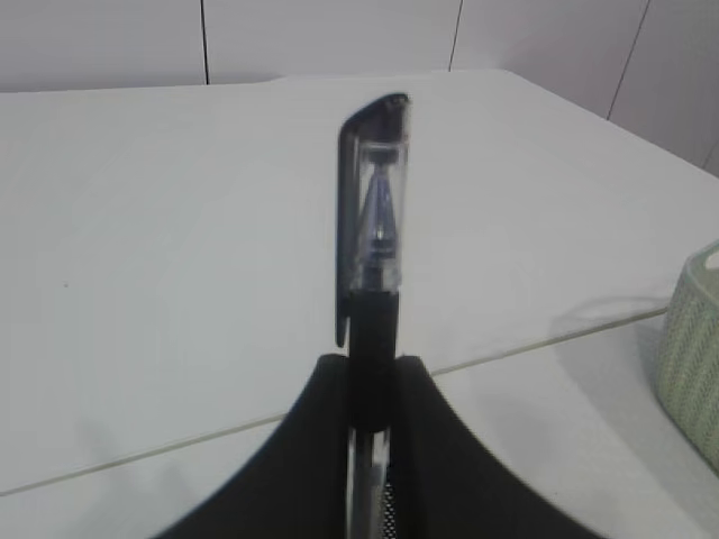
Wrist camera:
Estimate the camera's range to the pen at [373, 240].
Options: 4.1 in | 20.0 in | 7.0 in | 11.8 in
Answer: 4.1 in
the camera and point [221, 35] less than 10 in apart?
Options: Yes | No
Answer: No
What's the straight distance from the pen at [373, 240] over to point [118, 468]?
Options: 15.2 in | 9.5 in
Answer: 9.5 in
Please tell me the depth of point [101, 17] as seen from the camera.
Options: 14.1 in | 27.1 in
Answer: 27.1 in
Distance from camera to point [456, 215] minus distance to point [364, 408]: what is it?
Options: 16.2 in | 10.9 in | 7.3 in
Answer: 16.2 in
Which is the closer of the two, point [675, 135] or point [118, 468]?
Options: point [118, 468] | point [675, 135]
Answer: point [118, 468]
